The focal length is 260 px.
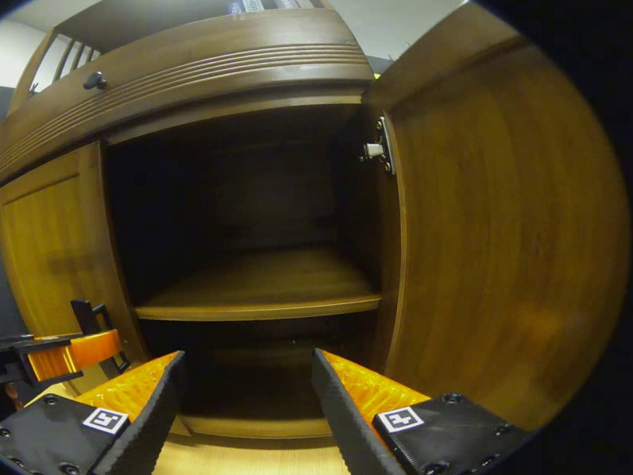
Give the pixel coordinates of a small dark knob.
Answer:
(94, 80)

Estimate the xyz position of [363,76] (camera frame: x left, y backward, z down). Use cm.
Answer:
(-6.0, -20.4, -17.8)

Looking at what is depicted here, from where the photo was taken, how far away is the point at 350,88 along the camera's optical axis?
0.217 meters

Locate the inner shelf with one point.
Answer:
(256, 287)

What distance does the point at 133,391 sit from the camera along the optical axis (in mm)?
72

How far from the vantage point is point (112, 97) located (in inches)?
6.71

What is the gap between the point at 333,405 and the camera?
0.100 m

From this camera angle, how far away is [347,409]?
0.273ft

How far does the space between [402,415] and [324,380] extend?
61 mm

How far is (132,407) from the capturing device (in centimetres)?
5.9

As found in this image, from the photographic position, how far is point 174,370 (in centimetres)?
10.7

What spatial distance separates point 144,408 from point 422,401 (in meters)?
0.119

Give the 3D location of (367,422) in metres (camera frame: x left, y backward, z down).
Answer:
(-0.026, -0.072, 0.078)

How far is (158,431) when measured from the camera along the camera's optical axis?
6.0cm
